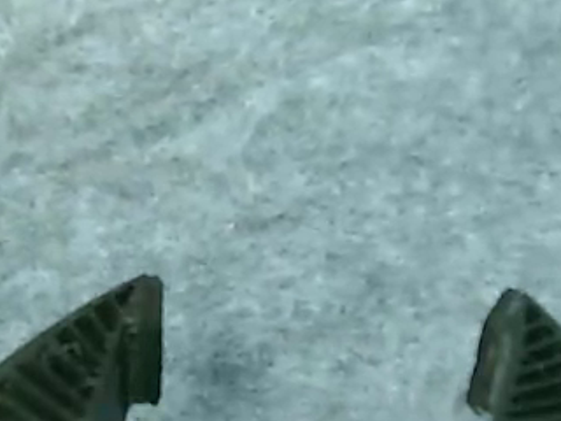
Point (547, 27) appears at a camera distance of 13 cm.
Point (467, 199) and point (246, 114) are 4 cm apart.
Along the camera's viewing axis, point (246, 114) is 13 cm out.
